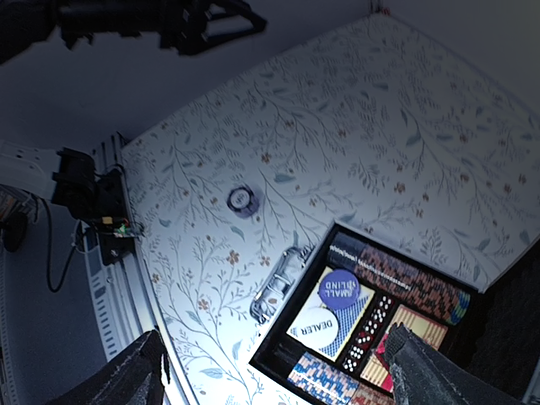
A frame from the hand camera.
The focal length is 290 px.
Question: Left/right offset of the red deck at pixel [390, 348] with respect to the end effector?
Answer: 4.3 centimetres right

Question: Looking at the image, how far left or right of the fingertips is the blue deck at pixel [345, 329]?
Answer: 8.0 centimetres right

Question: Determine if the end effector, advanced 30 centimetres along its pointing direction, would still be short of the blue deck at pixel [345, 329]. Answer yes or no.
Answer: no

